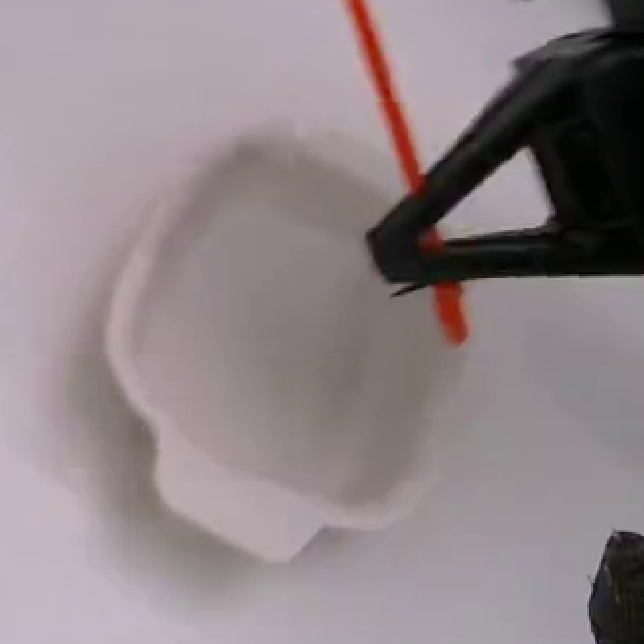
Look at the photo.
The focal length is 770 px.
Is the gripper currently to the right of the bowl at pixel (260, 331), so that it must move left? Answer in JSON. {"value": false}
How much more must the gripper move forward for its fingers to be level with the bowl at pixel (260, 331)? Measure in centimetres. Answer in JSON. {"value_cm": 24.7}
